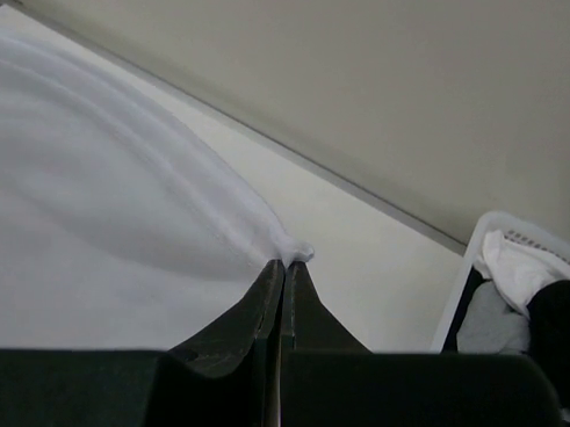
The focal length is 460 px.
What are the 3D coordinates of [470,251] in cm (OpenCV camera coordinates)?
(25.2, 5.1, 60.5)

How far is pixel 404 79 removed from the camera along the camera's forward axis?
546 millimetres

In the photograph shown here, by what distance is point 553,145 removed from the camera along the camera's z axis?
51.4cm

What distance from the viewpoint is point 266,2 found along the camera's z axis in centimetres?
56.0

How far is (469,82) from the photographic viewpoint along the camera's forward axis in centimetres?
50.5

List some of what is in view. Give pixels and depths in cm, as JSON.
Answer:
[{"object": "white lattice basket", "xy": [555, 248], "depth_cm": 62.9}]

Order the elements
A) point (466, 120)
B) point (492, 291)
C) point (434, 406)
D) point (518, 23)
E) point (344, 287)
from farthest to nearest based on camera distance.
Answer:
point (344, 287) > point (492, 291) > point (466, 120) > point (518, 23) > point (434, 406)

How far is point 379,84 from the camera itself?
57.2cm

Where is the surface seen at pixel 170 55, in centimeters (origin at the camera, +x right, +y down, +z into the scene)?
(-18.5, -25.5, 73.9)

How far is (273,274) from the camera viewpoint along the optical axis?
0.128 meters

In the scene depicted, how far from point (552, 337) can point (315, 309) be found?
543 millimetres

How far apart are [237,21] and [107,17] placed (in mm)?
267

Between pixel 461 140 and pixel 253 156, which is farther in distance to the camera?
pixel 253 156

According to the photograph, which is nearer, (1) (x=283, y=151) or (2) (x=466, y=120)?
(2) (x=466, y=120)

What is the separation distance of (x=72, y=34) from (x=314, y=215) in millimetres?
534

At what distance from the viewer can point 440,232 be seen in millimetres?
740

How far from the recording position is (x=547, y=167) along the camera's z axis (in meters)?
0.543

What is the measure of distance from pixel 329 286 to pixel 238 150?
0.265m
